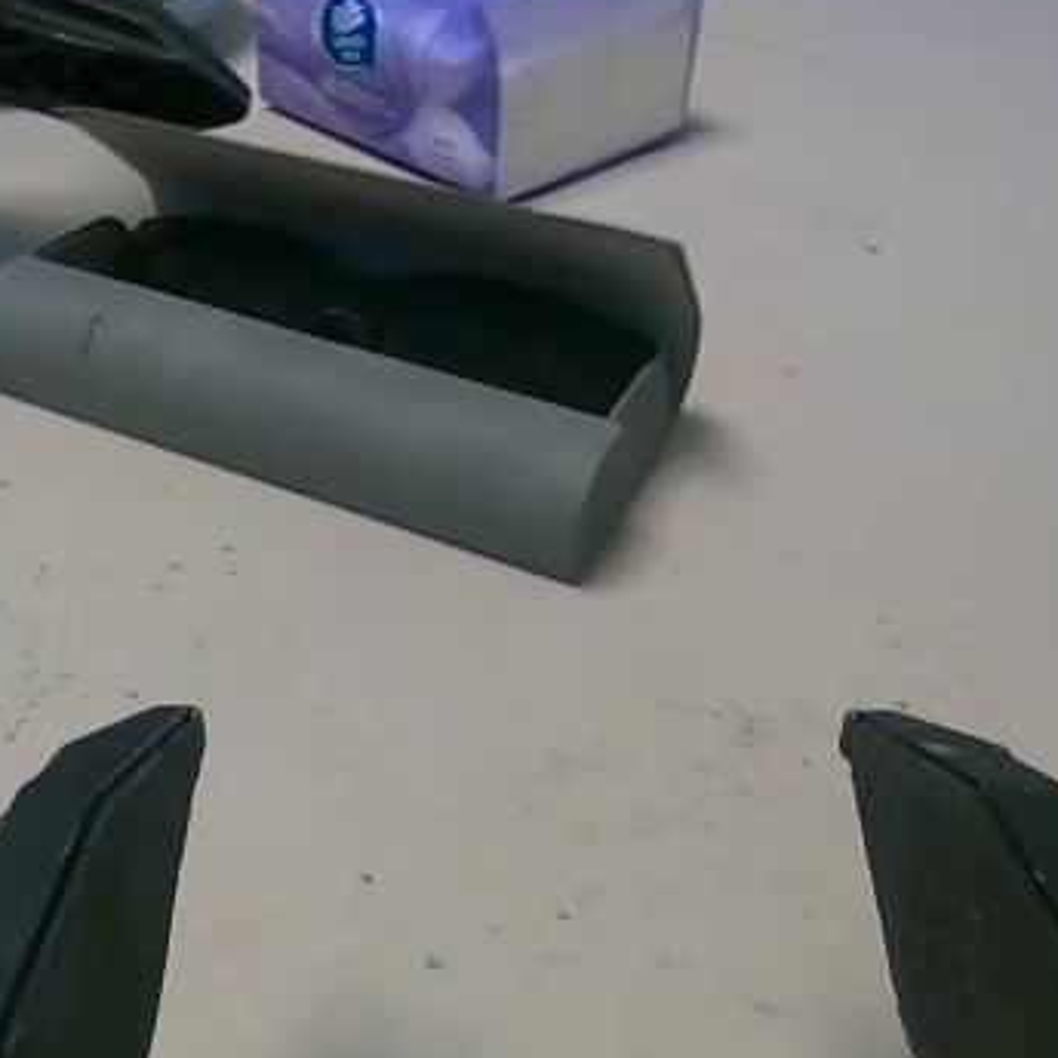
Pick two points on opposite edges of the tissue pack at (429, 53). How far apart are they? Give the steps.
Physical size: about 14.5 cm
Edge pixels: (259, 53), (693, 53)
Size in the image = 693 - 259 = 434 px
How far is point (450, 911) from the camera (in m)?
0.180
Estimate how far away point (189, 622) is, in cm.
22.5
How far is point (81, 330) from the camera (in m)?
0.264
